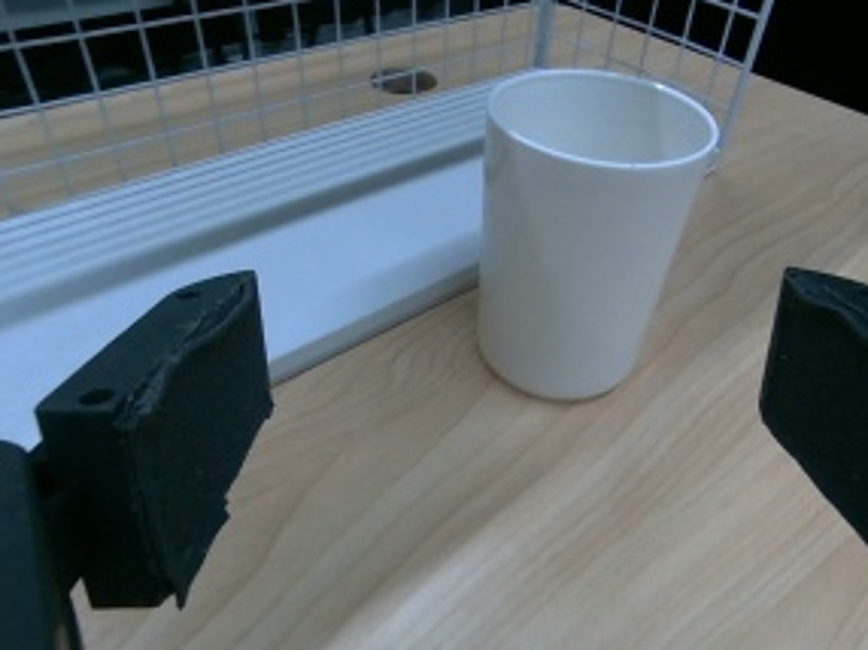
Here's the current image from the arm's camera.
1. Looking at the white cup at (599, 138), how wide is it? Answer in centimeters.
About 6.3 cm
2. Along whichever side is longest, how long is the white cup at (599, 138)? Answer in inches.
About 4.6 in
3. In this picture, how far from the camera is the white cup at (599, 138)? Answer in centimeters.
About 24.6 cm
